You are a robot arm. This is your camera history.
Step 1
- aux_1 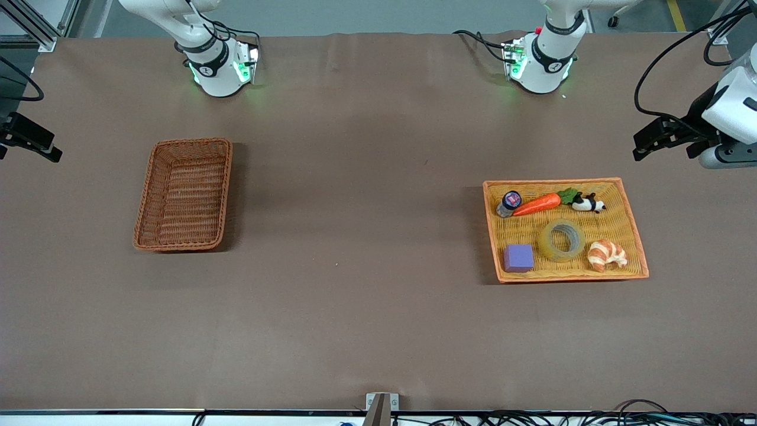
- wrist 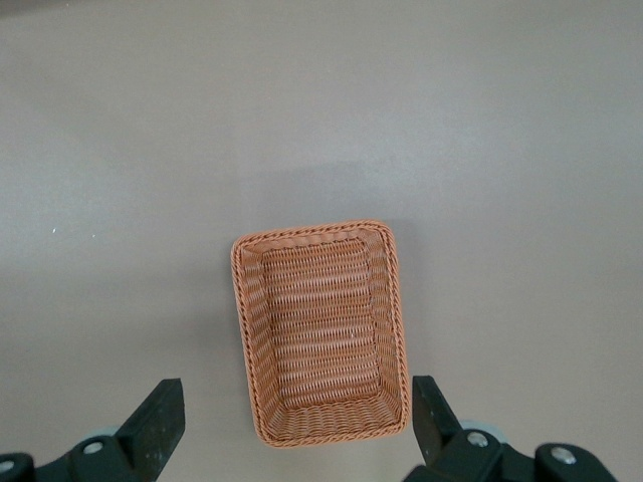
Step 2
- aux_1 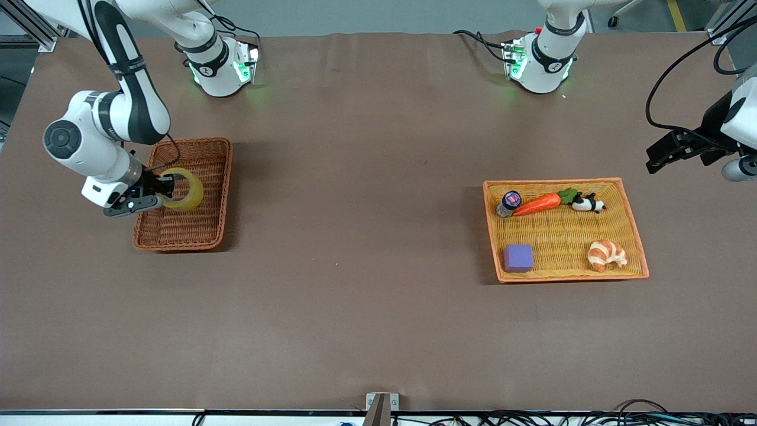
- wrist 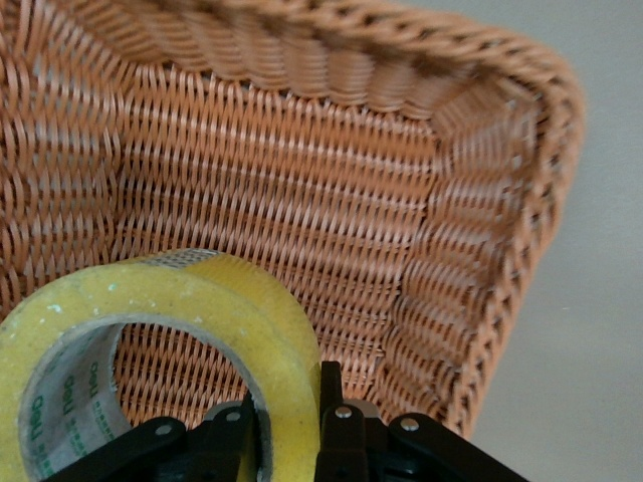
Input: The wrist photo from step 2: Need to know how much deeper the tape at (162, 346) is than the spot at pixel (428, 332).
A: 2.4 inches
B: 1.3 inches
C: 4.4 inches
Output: B
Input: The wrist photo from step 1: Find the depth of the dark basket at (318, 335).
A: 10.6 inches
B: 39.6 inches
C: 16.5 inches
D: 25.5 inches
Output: D
